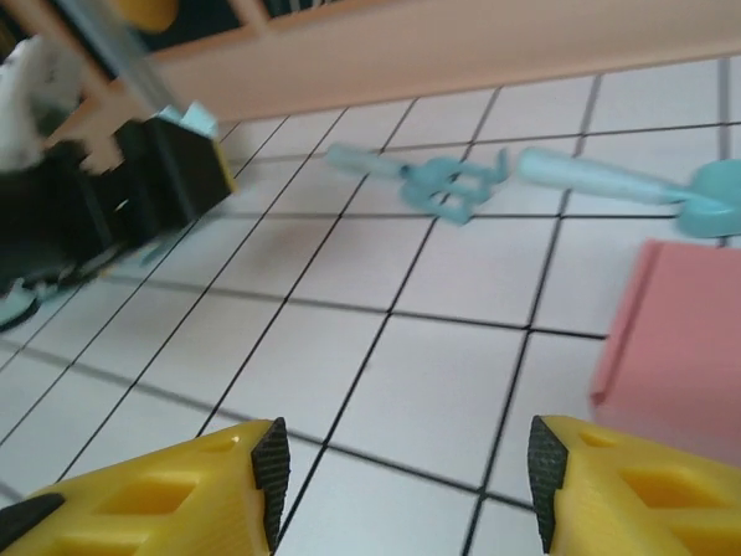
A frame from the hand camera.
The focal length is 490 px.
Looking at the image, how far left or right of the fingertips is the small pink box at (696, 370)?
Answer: Right 122 mm.
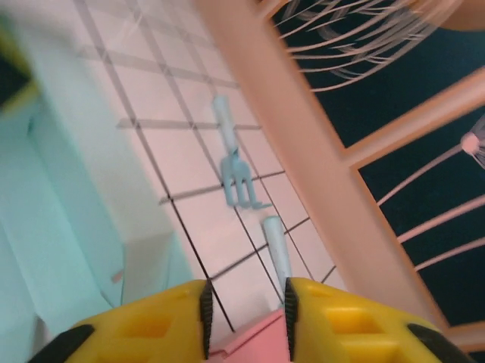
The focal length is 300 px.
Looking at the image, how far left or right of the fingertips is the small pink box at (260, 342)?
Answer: Right 14 mm.
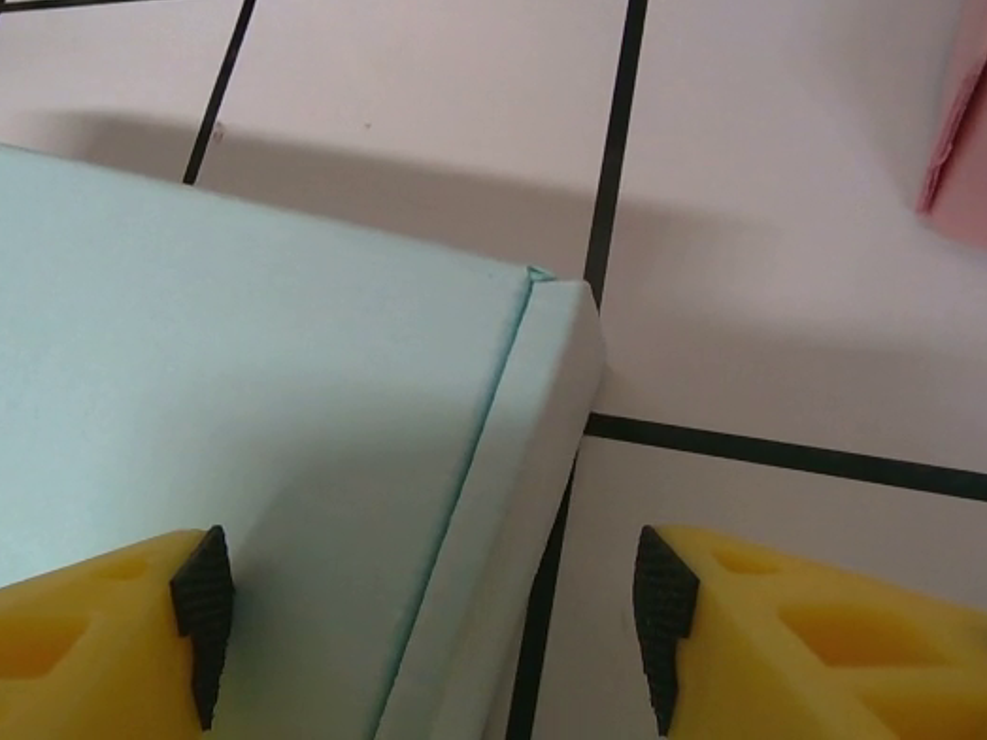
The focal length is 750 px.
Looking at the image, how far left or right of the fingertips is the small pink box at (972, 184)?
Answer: Right 73 mm.
